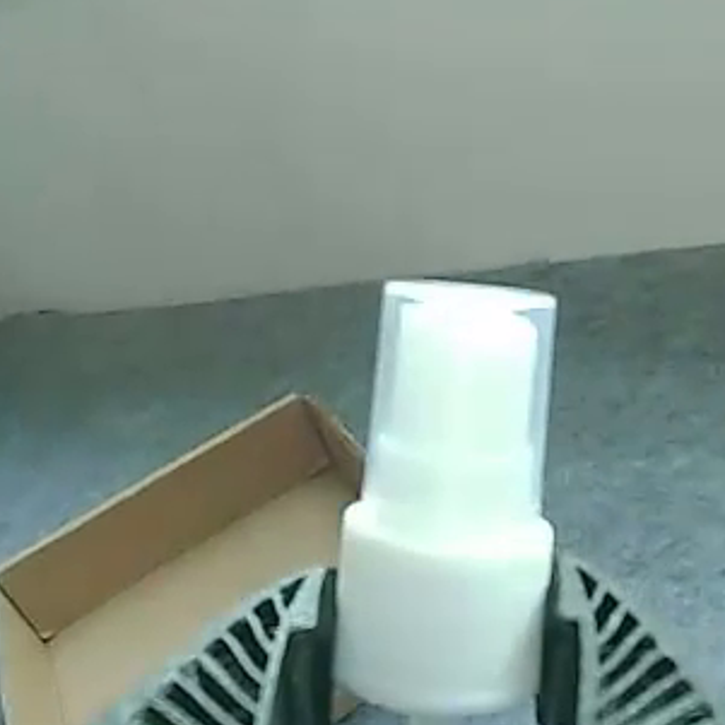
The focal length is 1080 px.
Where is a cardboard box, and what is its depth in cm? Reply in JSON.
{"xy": [131, 584], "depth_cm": 48.1}
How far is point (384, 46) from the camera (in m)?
0.548
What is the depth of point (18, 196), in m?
0.723
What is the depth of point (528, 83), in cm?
53.0
